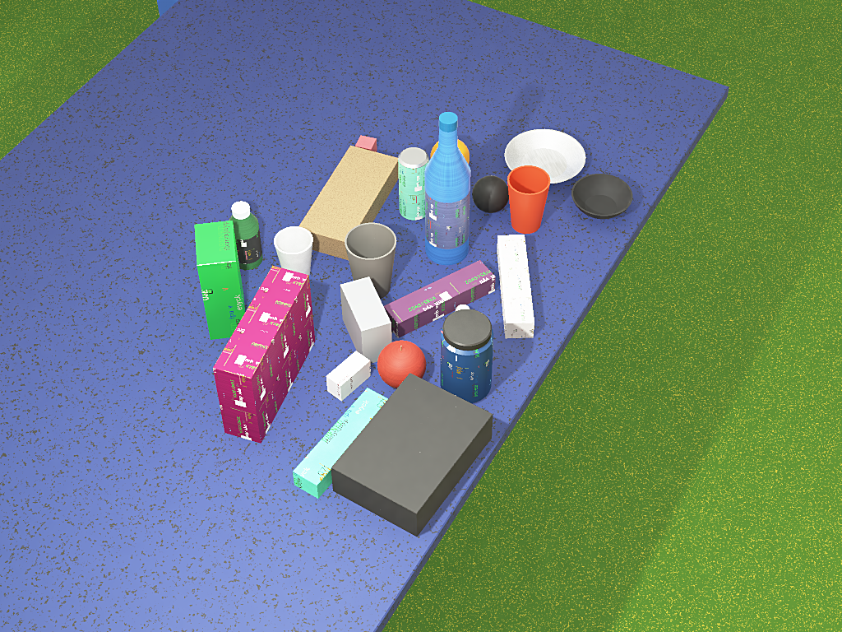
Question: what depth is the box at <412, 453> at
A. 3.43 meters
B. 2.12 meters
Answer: B

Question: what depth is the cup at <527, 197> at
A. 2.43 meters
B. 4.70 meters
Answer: A

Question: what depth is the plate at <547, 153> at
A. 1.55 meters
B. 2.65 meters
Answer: B

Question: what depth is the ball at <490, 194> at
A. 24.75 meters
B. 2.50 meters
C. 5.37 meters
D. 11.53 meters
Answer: B

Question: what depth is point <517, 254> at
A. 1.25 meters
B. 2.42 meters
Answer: B

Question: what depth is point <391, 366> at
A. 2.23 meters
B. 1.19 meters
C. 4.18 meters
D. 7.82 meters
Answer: A

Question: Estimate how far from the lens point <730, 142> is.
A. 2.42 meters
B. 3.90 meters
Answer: B

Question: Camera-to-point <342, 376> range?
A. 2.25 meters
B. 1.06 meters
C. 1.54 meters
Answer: A

